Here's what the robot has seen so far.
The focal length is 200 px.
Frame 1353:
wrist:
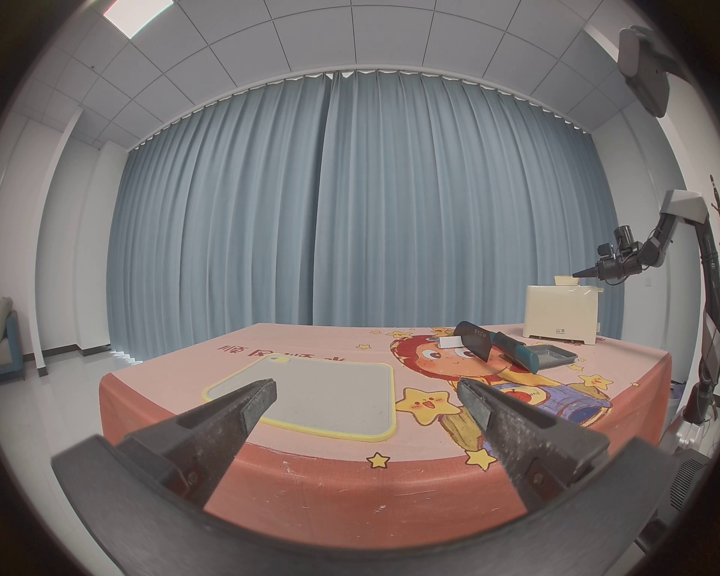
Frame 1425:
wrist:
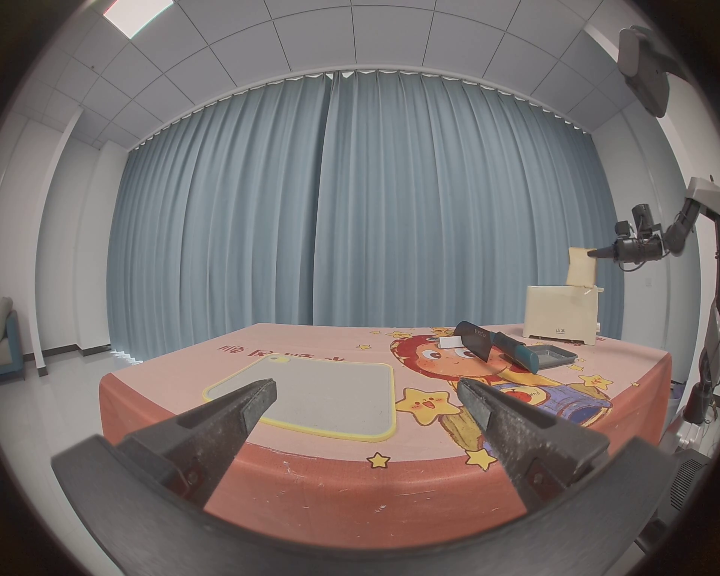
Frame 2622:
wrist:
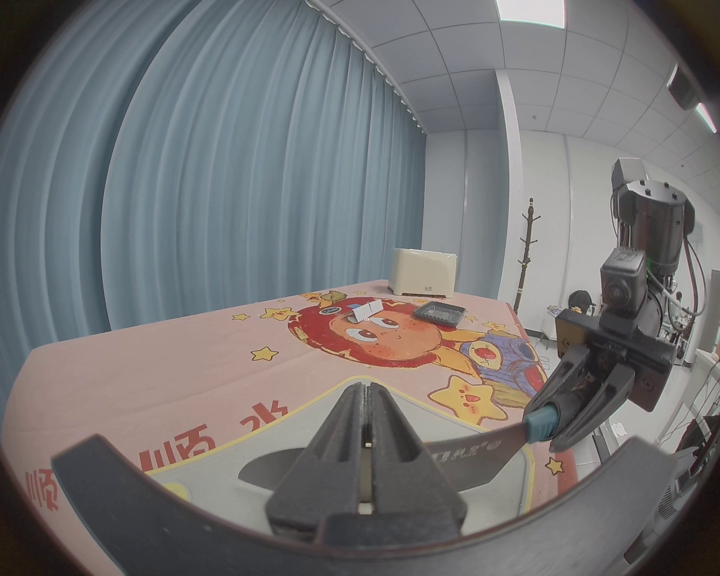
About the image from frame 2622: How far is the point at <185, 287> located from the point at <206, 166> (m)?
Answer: 0.52
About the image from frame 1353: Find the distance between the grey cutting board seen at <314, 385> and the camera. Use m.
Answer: 0.27
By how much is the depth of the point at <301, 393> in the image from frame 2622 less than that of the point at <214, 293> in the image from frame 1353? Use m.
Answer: 1.09
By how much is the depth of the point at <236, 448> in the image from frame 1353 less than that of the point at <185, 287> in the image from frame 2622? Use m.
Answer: 0.60
